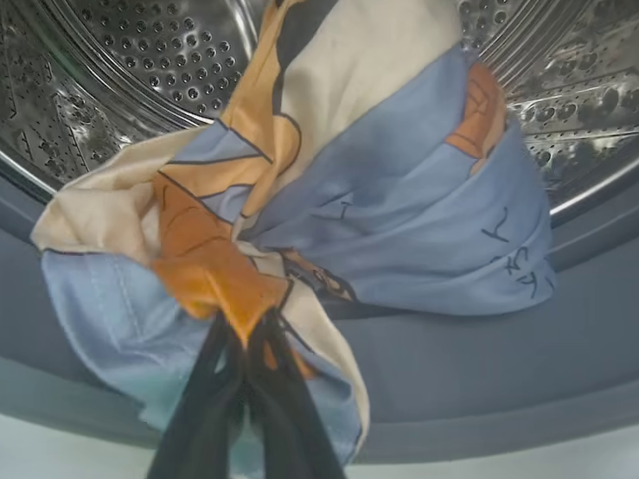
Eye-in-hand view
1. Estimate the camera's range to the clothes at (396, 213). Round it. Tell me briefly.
About 5 in from the camera.
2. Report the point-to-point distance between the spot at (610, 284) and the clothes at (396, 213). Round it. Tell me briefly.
approx 3 in
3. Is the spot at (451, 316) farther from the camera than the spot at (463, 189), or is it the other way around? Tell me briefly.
Probably the spot at (451, 316).
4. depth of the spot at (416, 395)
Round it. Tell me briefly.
5 in.
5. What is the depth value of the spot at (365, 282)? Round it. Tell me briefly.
It's about 5 in away.
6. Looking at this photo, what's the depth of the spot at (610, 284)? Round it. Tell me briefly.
About 6 in from the camera.
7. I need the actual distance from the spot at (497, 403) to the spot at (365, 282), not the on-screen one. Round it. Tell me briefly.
Estimated: 2 in.
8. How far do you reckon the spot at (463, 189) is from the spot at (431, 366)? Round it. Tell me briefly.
Best guess: 2 in.
